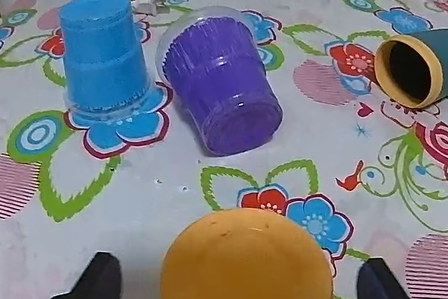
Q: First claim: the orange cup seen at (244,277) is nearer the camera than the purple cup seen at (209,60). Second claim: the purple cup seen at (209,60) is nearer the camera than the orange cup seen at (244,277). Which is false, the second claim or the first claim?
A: the second claim
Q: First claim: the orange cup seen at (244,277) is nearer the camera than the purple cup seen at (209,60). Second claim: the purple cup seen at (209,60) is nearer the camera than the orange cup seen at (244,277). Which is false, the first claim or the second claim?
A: the second claim
